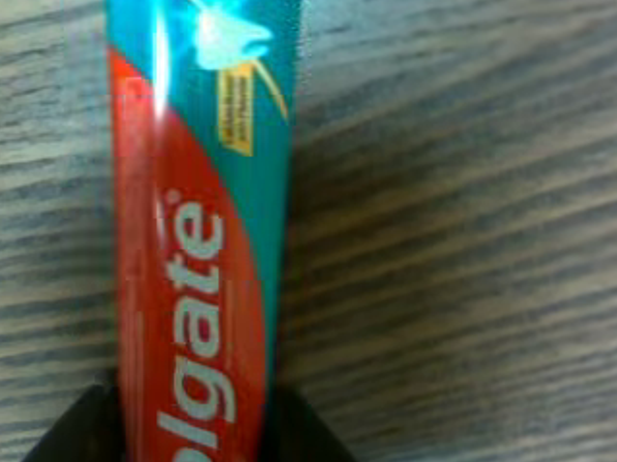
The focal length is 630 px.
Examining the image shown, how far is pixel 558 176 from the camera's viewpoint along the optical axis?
0.336 ft

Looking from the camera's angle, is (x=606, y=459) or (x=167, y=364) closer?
(x=167, y=364)

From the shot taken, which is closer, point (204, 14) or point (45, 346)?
point (204, 14)

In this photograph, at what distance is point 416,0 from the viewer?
96 mm

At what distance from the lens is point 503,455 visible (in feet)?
0.359

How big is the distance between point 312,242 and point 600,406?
5.1cm

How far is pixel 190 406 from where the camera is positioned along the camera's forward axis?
0.079 metres

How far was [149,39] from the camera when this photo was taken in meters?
0.073

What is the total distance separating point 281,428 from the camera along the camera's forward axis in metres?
0.081

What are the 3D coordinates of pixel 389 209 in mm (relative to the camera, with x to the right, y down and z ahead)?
(12, -3, 101)

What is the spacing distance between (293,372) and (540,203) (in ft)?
0.150

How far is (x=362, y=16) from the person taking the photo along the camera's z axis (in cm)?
9.6

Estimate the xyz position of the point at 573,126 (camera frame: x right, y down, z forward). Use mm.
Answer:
(38, -16, 101)

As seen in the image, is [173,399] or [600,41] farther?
[600,41]

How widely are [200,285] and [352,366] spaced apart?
37 millimetres

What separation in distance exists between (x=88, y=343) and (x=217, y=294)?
0.036 metres

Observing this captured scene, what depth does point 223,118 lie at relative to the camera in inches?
2.97

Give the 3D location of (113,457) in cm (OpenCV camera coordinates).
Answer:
(-2.7, 3.1, 8.3)

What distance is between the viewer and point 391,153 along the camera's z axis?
0.326 feet
